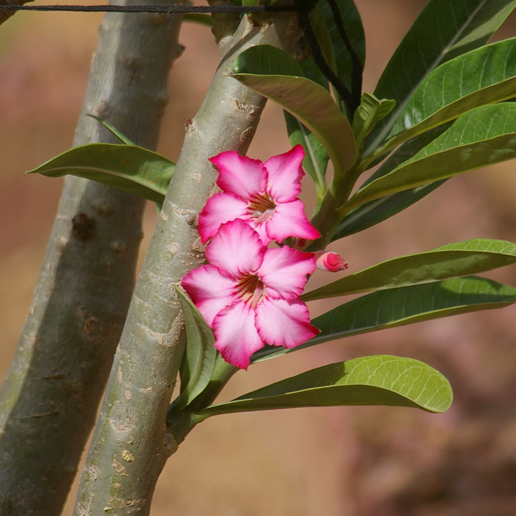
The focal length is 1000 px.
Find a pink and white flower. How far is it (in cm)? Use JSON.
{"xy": [251, 293], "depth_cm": 43.1}
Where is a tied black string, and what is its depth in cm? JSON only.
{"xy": [297, 7], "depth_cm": 45.4}
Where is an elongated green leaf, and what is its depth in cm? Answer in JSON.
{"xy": [405, 309], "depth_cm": 48.9}
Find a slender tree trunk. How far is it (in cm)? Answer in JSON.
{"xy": [170, 259], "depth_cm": 45.9}
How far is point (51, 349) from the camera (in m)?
0.587
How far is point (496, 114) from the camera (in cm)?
43.7
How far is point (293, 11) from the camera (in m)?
0.453
